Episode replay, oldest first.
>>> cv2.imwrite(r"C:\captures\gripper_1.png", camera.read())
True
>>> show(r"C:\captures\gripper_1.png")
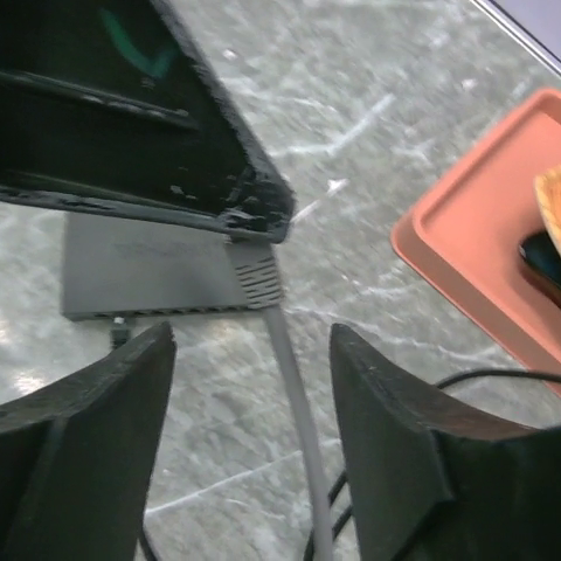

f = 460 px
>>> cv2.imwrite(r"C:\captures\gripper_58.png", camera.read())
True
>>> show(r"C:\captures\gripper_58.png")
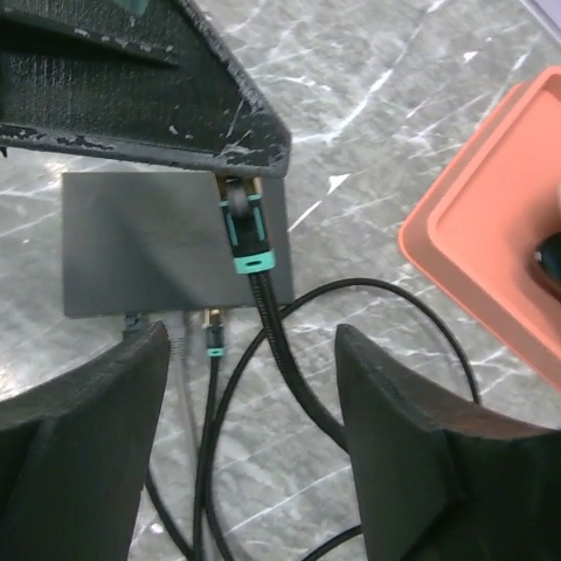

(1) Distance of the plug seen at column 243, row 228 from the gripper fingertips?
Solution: Approx. 3.7 centimeters.
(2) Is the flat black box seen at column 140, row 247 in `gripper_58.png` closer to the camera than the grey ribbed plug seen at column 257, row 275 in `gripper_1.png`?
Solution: No.
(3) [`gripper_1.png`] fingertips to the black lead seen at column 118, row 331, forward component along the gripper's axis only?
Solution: Approx. 11.6 centimeters.
